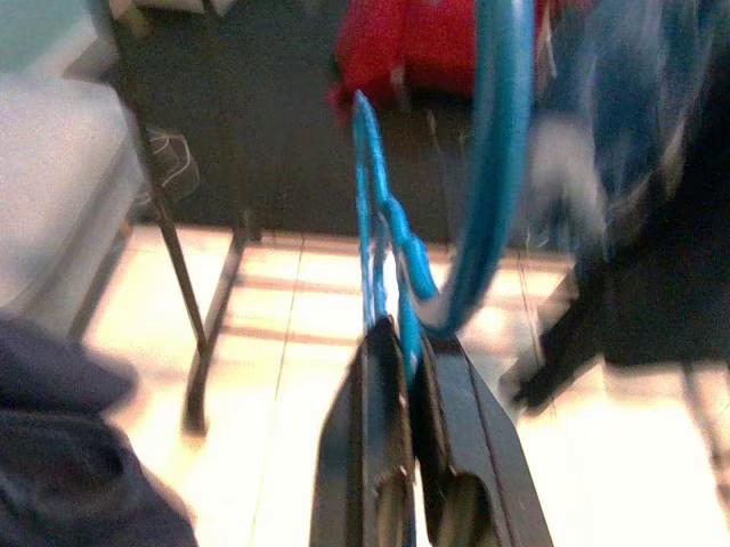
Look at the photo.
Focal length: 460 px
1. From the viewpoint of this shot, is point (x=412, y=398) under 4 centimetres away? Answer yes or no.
No.
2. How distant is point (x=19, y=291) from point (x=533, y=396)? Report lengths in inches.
31 inches.
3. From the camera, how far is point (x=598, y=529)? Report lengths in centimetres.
83 centimetres.
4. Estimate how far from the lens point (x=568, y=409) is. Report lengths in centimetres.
98 centimetres.
